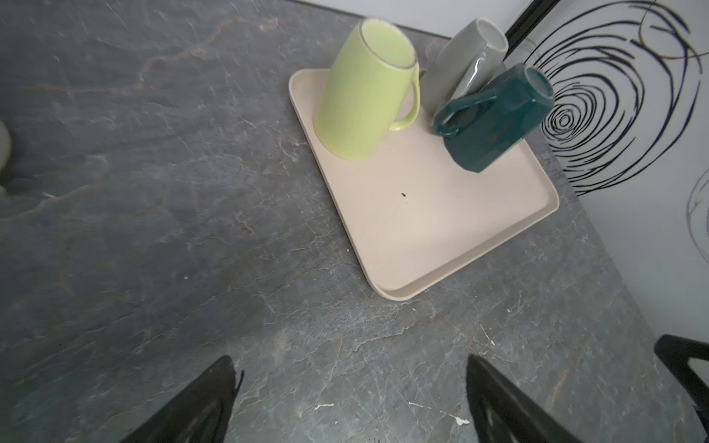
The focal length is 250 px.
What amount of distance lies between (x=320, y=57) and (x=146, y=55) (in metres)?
0.191

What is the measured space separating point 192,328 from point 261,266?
0.062m

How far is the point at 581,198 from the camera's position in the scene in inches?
19.95

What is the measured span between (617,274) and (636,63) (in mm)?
337

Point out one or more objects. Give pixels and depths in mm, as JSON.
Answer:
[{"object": "grey marbled table", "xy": [153, 230], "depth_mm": 193}, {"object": "beige tray", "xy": [441, 230], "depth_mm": 301}, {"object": "grey mug", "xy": [460, 57], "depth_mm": 308}, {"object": "dark teal mug", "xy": [495, 119], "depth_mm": 300}, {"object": "lime-green mug", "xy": [364, 99], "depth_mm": 222}]

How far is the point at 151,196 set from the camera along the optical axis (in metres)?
0.201

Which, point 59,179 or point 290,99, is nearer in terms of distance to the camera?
point 59,179

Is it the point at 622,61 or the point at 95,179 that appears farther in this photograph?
the point at 622,61

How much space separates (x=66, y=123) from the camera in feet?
0.645

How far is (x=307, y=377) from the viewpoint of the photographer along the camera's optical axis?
0.197 m

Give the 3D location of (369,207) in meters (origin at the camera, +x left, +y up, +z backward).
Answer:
(-0.019, 0.017, -0.274)

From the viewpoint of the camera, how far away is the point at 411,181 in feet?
1.018

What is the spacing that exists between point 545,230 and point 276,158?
1.346ft

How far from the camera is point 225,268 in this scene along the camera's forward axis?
7.96 inches

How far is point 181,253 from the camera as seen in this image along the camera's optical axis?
194mm

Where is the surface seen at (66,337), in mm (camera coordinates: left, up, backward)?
(180, -67, -155)

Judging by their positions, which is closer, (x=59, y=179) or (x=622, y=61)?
(x=59, y=179)

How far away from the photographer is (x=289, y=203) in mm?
243
